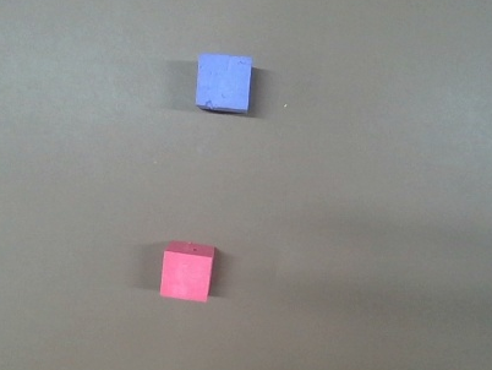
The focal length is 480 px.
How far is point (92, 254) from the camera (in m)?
0.648
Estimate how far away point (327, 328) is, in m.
0.668
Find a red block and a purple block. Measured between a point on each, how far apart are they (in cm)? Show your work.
Red block: at (187, 272), depth ≈ 59.3 cm
Purple block: at (224, 85), depth ≈ 54.8 cm
Gap in the image plane ≈ 22.5 cm
Depth gap = 59.3 - 54.8 = 4.5 cm
Straight-line distance = √(gap in the image plane² + depth gap²) = √(22.5² + 4.5²) = 22.9 cm
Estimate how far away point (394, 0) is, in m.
0.587
